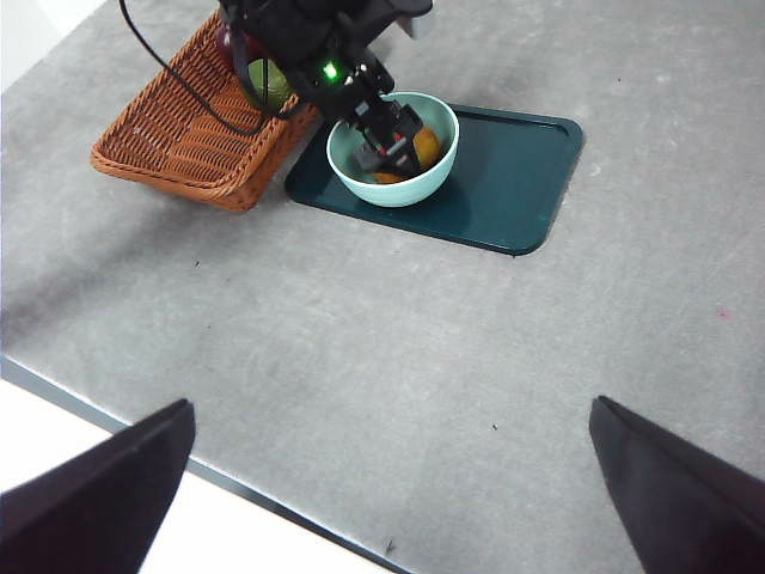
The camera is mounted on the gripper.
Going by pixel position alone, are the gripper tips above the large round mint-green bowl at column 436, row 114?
No.
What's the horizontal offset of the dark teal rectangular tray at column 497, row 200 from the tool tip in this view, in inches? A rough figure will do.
It's 4 inches right.
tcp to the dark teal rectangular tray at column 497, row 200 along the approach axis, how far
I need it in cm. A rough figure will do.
Roughly 38 centimeters.
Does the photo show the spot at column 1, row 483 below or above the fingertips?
The spot at column 1, row 483 appears below the fingertips in the photo.
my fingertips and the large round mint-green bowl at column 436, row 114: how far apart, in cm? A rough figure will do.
Something like 42 centimeters.
